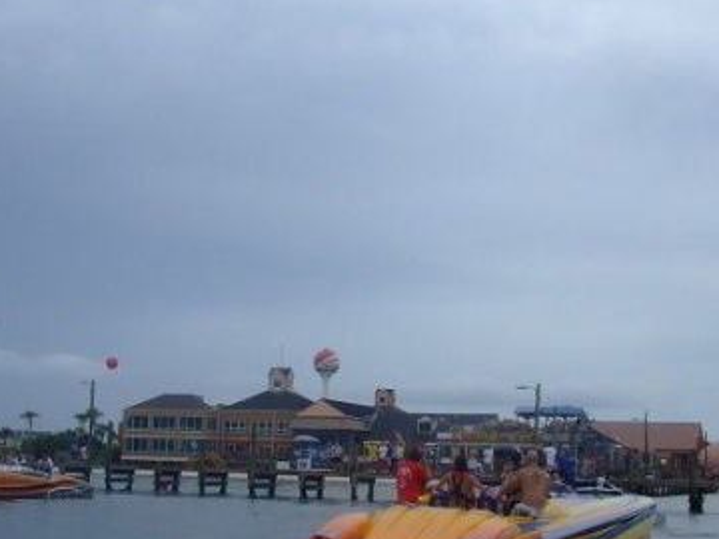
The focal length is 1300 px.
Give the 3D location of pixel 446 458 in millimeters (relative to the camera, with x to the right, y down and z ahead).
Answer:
(5182, 11295, 77655)

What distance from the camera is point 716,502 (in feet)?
213

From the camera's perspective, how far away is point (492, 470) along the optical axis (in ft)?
190

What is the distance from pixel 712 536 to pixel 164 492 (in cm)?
3440

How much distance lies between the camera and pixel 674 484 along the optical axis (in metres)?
58.2

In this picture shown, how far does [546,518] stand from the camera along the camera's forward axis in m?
16.1

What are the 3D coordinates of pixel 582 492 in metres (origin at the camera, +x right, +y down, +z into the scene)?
(4.13, 4.15, 24.30)

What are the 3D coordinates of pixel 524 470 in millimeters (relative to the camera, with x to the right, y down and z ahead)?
(2004, 2451, 15890)

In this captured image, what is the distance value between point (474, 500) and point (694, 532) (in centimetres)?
2300

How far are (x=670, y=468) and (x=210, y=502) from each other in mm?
36535

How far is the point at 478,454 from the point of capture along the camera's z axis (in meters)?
72.8

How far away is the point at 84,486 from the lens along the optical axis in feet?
167

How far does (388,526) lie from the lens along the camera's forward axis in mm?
14431

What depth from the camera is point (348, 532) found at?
14.2 meters

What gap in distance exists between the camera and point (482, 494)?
16.6 meters
